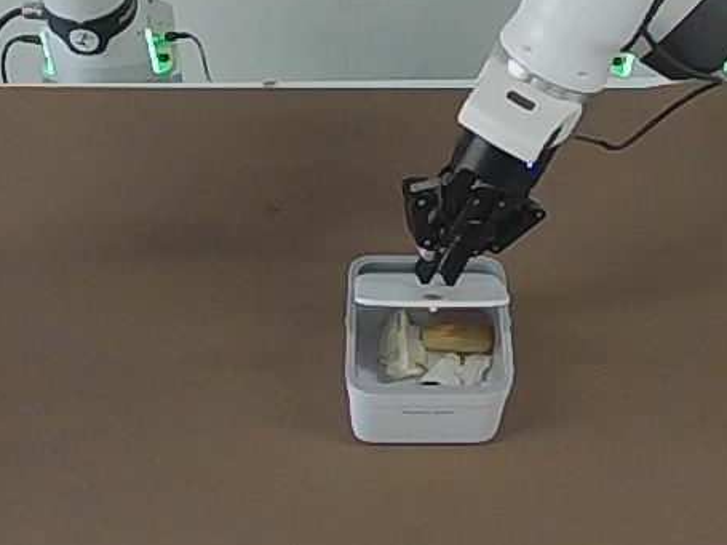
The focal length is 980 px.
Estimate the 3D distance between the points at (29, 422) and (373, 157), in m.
0.485
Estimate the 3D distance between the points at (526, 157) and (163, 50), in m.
0.856
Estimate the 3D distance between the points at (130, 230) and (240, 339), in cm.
19.8
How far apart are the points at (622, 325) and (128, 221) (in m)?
0.557
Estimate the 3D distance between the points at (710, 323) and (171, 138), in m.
0.658
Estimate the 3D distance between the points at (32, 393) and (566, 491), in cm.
53.3
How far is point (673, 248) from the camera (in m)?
1.101
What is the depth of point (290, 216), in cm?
111.6
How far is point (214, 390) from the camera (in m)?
0.983
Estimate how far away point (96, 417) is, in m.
0.963
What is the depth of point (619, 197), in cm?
114.5
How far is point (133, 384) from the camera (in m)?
0.987
